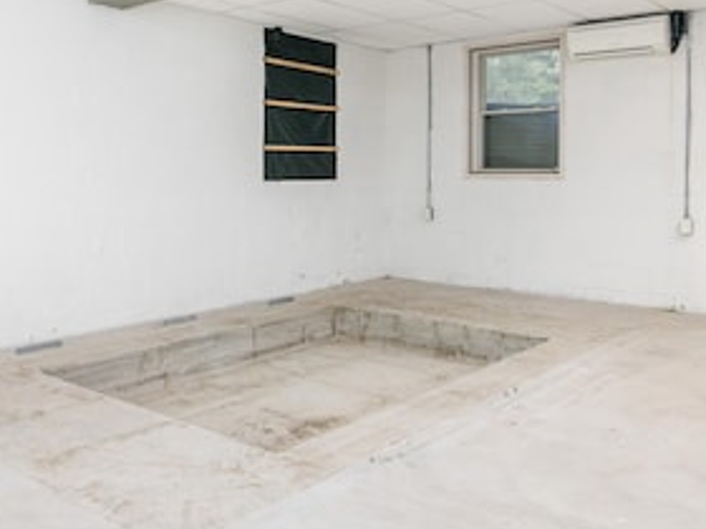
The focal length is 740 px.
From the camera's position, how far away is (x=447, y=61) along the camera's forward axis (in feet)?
24.2

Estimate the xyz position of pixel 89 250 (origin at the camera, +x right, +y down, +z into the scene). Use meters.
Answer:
(-1.86, -0.11, 5.06)

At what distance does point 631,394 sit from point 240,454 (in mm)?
2191

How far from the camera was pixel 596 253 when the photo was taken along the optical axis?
22.0 ft

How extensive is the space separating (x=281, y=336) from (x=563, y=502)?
3.46 metres

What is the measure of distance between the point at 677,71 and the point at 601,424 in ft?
12.3

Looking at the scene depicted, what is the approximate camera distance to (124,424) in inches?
132

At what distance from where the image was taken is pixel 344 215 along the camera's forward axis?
294 inches

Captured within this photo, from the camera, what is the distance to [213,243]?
6030mm

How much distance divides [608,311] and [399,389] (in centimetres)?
205

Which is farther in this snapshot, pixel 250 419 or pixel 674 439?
pixel 250 419

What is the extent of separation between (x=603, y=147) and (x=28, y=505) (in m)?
5.52

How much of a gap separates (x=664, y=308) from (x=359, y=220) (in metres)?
2.89

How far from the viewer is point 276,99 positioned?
6.39 m

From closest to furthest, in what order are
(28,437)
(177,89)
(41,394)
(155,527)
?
(155,527) → (28,437) → (41,394) → (177,89)

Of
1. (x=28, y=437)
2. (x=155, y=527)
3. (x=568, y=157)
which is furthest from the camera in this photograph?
(x=568, y=157)

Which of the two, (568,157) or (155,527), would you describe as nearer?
(155,527)

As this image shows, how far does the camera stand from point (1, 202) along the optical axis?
4.49 meters

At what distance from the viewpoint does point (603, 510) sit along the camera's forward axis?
2.81 m

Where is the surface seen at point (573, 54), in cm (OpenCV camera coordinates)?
(188, -183, 636)

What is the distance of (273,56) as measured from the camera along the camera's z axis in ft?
20.8

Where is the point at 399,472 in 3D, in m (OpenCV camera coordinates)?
(0.16, 0.77, 3.00)

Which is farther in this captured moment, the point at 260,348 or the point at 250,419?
the point at 260,348
